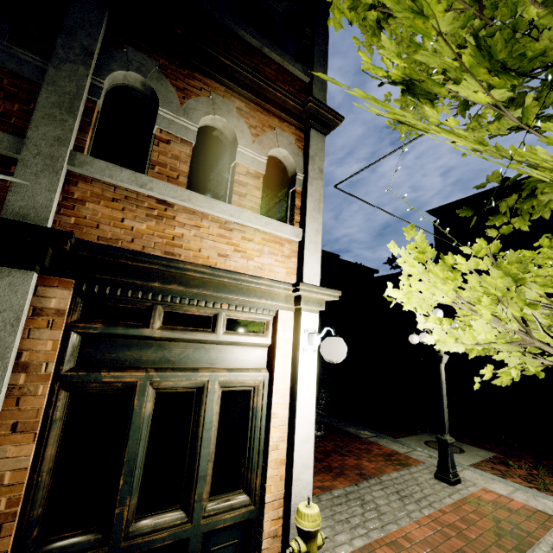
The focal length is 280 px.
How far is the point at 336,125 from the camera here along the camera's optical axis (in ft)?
14.6

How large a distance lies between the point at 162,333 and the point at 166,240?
3.24ft

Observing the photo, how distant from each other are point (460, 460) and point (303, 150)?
29.2 feet

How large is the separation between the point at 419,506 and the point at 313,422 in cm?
335

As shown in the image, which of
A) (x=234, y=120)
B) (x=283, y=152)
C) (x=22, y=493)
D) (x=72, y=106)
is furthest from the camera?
(x=283, y=152)

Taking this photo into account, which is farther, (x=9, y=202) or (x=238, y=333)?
(x=238, y=333)

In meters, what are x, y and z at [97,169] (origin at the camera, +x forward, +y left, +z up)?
(2.64, 1.71, 1.02)

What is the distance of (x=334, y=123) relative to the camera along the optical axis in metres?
4.41

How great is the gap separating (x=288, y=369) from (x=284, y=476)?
123 cm

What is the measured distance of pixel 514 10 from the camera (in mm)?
1354

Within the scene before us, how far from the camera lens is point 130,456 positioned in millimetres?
2613

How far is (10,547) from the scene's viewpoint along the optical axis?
2.11 meters

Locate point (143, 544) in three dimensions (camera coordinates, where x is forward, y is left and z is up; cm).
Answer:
(257, 123, -249)

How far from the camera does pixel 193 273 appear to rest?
2898mm

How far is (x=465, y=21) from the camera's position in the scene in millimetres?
1455

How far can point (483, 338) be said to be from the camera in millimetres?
2346

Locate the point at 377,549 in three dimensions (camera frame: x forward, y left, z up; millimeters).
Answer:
(3822, -1392, -3769)

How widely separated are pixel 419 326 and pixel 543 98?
1.94 meters

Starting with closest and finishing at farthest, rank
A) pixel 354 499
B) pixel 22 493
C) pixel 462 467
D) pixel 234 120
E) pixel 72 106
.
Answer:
pixel 22 493, pixel 72 106, pixel 234 120, pixel 354 499, pixel 462 467

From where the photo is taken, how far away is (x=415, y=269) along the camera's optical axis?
104 inches

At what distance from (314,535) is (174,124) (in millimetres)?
4696

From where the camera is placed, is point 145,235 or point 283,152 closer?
point 145,235
